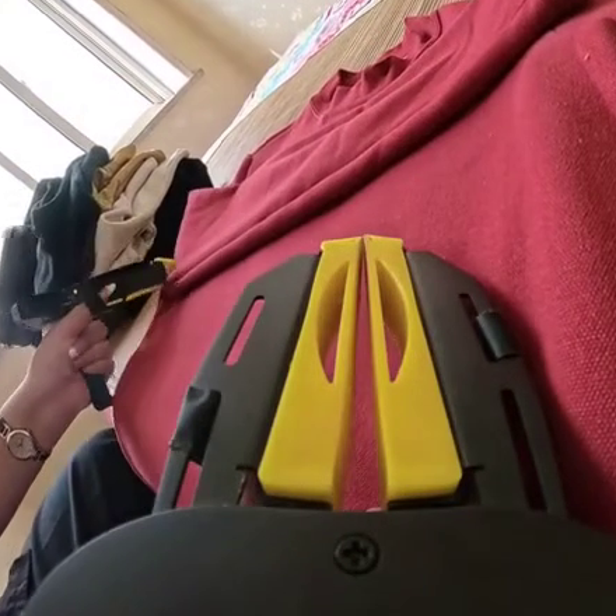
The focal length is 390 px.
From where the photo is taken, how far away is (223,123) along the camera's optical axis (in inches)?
87.87

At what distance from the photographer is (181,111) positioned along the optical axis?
2.112m

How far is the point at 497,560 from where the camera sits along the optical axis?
0.046 meters

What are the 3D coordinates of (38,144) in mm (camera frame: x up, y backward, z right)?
(852, -1844, -1573)

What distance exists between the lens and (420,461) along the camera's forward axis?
0.217 feet

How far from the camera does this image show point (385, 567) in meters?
0.048

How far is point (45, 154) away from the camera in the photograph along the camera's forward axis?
1.874 m

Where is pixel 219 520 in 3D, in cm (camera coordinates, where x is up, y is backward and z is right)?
(-3.2, -5.5, -1.4)

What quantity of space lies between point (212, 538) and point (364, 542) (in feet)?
0.071

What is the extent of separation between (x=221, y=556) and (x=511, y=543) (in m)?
0.041

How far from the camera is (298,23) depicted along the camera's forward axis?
183.4 centimetres

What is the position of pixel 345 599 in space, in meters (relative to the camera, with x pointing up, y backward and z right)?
(-0.039, -0.045, 0.004)

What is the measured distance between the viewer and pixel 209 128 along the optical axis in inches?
86.30

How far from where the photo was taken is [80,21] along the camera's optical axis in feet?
6.041
